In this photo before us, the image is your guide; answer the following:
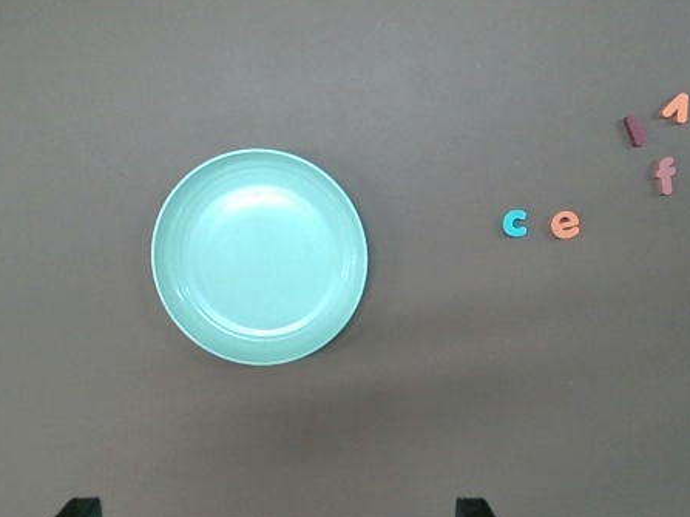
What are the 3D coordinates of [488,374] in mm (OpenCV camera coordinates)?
(137, 112, 577)

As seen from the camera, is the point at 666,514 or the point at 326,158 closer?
the point at 326,158

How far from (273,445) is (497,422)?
221mm

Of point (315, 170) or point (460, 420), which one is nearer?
point (315, 170)

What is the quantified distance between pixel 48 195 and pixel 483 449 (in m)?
0.487

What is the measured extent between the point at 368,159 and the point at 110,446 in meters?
0.382

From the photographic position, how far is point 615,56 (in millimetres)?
546

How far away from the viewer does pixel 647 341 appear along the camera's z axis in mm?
574

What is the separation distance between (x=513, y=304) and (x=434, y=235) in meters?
0.100

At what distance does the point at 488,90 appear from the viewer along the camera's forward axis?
54.8cm

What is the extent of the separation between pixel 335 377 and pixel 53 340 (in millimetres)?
280

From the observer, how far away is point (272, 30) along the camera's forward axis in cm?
54.2

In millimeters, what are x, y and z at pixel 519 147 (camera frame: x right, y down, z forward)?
(158, -100, 554)

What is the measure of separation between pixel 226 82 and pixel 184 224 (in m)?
0.135

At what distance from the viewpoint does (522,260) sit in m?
0.565

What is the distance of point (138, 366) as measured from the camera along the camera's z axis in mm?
575

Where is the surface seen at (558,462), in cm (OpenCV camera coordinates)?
(20.9, 20.0, 58.6)

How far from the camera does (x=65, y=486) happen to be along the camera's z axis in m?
0.589

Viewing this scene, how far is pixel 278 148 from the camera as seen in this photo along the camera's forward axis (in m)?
0.554

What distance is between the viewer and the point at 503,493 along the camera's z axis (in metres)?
0.590

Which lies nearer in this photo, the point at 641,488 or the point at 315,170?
the point at 315,170
